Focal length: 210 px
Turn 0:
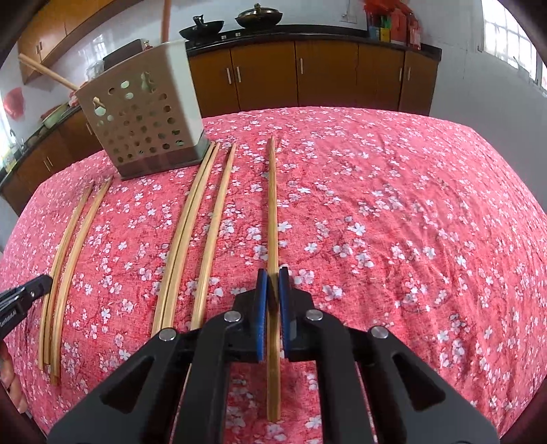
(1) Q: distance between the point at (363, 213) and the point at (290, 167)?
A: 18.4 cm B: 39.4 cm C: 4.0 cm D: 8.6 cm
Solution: D
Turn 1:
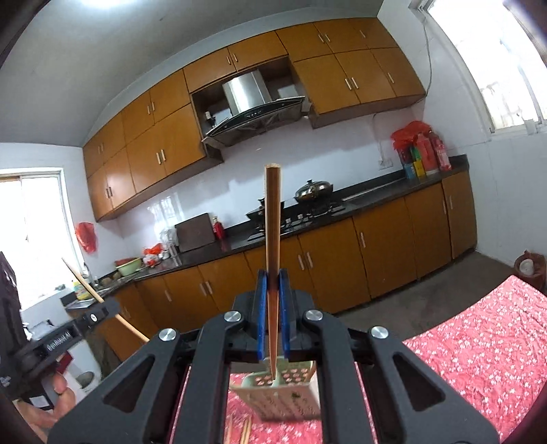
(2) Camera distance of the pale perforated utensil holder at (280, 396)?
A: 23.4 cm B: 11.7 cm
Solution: A
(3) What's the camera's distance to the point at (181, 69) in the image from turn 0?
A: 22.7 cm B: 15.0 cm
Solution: B
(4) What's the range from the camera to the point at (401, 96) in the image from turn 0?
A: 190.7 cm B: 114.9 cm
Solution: B
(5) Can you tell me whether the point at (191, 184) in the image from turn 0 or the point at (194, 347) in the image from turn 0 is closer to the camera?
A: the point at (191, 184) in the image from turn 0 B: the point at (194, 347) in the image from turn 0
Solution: B
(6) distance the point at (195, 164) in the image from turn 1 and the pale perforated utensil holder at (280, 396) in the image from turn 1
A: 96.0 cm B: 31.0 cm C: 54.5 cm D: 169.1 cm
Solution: D
